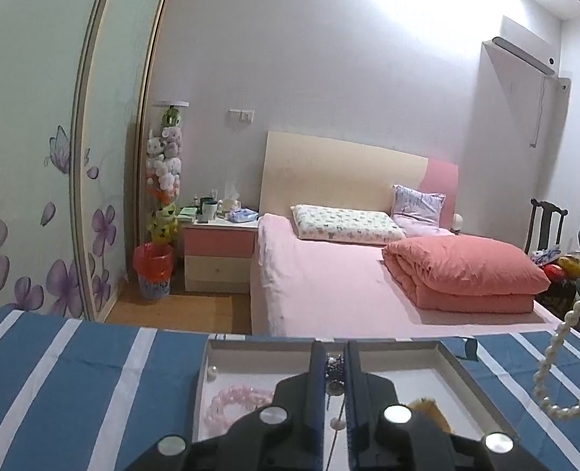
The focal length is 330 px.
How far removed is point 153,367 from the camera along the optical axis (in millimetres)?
366

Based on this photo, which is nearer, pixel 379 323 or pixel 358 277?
pixel 379 323

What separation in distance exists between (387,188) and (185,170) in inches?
56.41

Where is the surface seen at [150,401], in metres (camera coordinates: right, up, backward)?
(-0.162, -0.177, -0.311)

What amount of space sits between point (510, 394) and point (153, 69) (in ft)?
8.097

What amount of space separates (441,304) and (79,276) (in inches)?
66.23

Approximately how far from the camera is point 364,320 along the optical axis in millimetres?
1133

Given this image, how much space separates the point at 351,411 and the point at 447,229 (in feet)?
8.471

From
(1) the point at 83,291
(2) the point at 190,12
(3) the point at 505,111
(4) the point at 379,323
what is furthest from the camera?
(3) the point at 505,111

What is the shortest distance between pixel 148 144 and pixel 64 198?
805 millimetres

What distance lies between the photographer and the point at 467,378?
35.1 centimetres

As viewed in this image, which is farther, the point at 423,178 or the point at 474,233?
the point at 474,233

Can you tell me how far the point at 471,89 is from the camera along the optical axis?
2215 millimetres

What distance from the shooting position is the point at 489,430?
0.925ft

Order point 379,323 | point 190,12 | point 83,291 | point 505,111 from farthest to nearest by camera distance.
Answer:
point 505,111 > point 190,12 > point 83,291 > point 379,323

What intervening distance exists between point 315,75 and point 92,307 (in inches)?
77.76

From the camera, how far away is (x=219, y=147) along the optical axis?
2166 mm

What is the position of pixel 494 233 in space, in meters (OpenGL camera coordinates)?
(1.852, 0.060, -2.598)

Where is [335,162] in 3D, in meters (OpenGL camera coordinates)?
(0.302, 0.506, -2.225)

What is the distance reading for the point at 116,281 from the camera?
1851 mm

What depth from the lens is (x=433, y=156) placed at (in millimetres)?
2346

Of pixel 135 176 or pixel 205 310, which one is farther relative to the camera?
pixel 135 176

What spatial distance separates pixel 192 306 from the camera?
1.898m
